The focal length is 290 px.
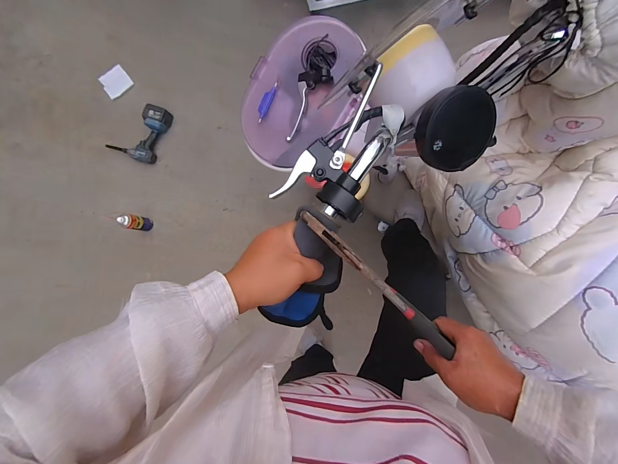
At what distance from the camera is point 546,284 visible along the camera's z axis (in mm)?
538

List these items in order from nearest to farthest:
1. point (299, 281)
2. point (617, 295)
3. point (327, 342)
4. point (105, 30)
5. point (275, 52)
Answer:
point (299, 281), point (617, 295), point (275, 52), point (327, 342), point (105, 30)

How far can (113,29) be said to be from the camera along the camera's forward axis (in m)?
1.628

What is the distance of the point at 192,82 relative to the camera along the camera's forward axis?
157.9cm

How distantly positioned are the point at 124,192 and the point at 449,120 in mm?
1535

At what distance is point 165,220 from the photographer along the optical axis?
1459mm

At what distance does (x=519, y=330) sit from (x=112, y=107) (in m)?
1.954

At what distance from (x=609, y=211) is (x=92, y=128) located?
202.3 cm

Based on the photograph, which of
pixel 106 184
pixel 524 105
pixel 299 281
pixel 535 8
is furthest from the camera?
pixel 106 184

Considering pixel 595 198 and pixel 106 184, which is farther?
pixel 106 184

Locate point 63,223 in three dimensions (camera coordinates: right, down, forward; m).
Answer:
(-1.140, -0.039, 1.393)

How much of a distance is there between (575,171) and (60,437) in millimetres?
816

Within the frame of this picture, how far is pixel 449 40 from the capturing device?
1.028 meters

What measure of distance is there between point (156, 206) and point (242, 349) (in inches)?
53.15

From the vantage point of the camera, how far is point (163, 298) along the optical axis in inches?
10.13

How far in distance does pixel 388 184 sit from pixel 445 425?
872 mm

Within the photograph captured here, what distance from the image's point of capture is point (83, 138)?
5.062 feet

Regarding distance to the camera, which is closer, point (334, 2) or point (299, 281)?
point (299, 281)

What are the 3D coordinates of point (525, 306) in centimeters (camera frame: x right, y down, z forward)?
(45.5, 15.7, 58.6)

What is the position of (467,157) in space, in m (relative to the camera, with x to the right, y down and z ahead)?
(0.241, -0.112, 0.428)

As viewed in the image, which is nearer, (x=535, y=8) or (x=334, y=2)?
(x=535, y=8)

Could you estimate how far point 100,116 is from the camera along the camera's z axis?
153.9 cm

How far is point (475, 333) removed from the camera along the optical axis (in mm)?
326
